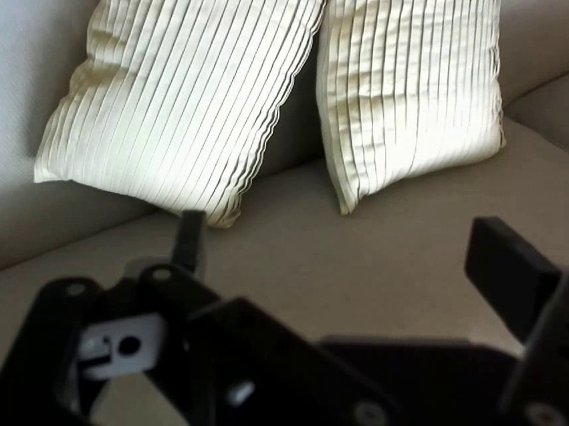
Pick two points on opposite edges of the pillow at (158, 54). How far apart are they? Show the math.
Real size ≈ 24.4 cm
Edges: (88, 29), (282, 100)
Apparent size = sqrt((282 - 88)^2 + (100 - 29)^2) = 207 px
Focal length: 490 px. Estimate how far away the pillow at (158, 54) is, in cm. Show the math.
Depth = focal length * real size / apparent size = 490 * 24.4 / 207 = 57.8 cm
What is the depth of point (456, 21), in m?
0.59
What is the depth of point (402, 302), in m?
0.55
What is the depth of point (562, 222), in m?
0.62
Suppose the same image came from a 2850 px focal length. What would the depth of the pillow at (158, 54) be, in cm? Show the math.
Depth = focal length * real size / apparent size = 2850 * 24.4 / 207 = 335.9 cm
